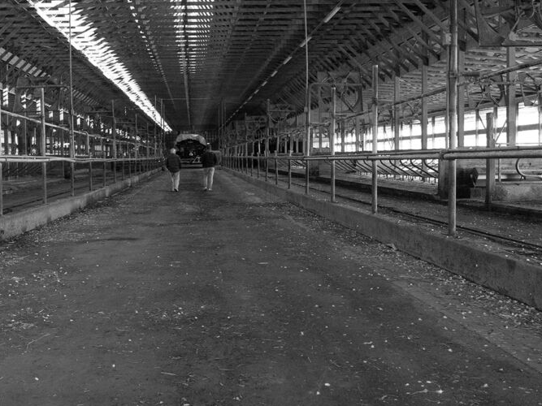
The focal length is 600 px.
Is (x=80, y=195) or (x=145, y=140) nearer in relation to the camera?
(x=80, y=195)

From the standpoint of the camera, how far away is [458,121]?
7333mm

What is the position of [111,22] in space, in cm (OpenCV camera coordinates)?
(-641, -729, 2351)

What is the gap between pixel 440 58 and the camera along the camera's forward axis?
2326cm

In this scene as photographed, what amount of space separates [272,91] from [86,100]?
1392 centimetres

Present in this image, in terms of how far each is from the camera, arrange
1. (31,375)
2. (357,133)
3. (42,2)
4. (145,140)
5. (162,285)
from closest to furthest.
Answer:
(31,375), (162,285), (42,2), (357,133), (145,140)

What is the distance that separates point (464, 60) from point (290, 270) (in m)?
24.8

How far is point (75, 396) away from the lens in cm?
263

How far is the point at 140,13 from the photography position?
2236 centimetres

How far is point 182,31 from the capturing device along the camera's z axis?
85.8 ft

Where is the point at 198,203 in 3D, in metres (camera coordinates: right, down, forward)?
(-1.77, 0.01, 14.55)

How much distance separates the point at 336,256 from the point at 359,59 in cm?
2468

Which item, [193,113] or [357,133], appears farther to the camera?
[193,113]

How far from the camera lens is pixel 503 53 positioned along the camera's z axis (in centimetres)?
2814

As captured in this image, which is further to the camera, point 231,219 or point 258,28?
point 258,28

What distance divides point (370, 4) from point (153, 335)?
2096 centimetres

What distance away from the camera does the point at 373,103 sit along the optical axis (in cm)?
1094

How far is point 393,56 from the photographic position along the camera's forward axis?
28.8 m

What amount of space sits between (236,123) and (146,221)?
37297mm

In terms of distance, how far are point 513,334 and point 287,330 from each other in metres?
1.33

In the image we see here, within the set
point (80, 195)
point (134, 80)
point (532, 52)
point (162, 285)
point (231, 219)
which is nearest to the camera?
point (162, 285)

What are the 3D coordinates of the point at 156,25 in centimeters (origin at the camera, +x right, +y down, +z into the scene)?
(-481, -746, 2475)

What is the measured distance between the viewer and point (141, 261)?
6.16 metres
